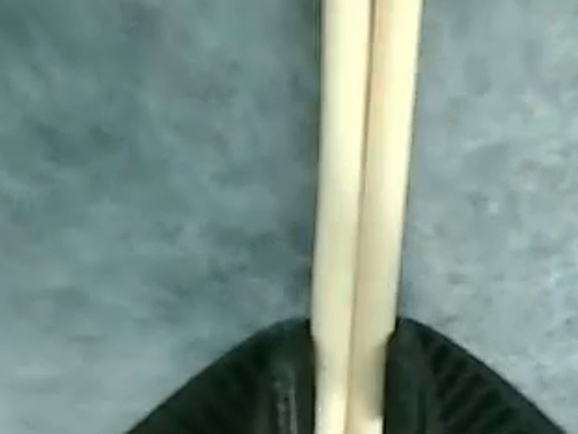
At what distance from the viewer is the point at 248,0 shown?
110 mm

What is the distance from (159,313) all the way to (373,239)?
34 mm

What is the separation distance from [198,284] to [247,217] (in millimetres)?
12

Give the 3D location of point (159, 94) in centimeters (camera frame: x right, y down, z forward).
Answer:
(-1.7, -1.6, 11.5)

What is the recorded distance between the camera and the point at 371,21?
106mm

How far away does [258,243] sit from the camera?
12.1 centimetres

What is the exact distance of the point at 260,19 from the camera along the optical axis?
11.0cm

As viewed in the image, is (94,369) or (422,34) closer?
(422,34)

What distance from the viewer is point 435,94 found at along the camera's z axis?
112mm

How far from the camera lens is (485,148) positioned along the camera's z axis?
0.374 ft

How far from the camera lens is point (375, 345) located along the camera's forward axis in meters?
0.118

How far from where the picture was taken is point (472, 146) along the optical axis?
0.114 meters

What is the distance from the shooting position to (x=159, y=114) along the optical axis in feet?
0.380

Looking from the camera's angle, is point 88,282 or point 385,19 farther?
point 88,282

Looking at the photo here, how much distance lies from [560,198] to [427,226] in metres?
0.019

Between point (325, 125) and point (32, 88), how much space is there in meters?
0.038

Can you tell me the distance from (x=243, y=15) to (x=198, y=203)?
2.7 cm

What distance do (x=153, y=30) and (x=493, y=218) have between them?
5.3cm

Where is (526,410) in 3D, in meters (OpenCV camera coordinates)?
(0.029, 0.024, 0.100)

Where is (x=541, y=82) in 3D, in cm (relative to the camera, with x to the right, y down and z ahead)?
(3.4, -1.8, 11.0)
